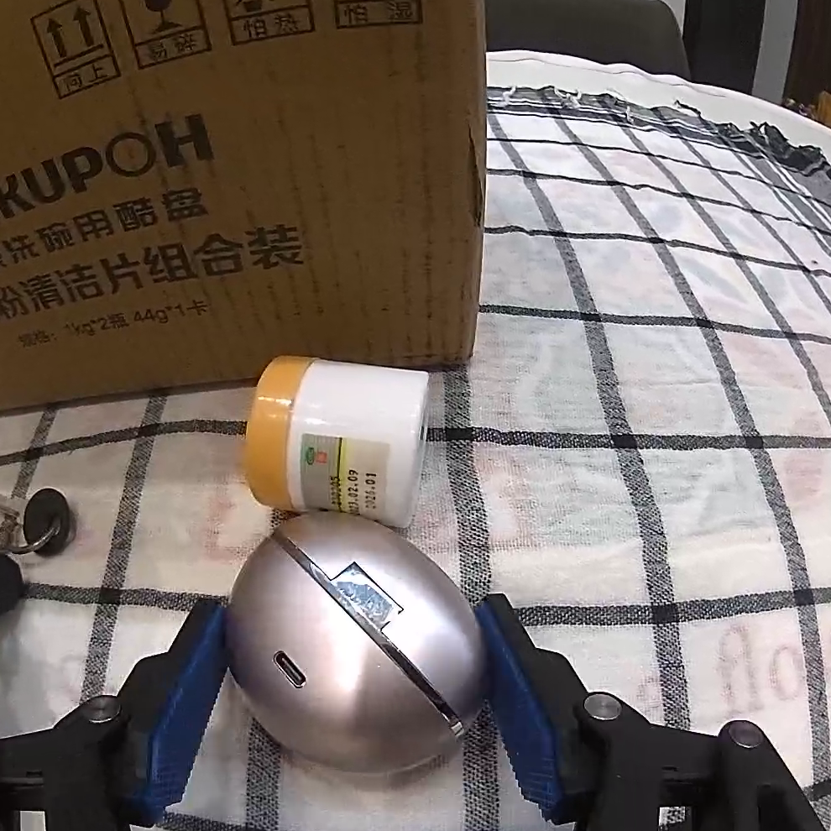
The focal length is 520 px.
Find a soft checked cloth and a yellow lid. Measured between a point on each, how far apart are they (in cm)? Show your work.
Soft checked cloth: at (720, 443), depth ≈ 13.9 cm
Yellow lid: at (273, 405), depth ≈ 11.6 cm
Gap in the image plane ≈ 14.0 cm
Depth gap = 13.9 - 11.6 = 2.3 cm
Distance = √(gap in the image plane² + depth gap²) = √(14.0² + 2.3²) = 14.2 cm
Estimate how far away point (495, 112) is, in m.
0.298
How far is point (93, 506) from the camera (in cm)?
15.6
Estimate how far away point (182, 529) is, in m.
0.147
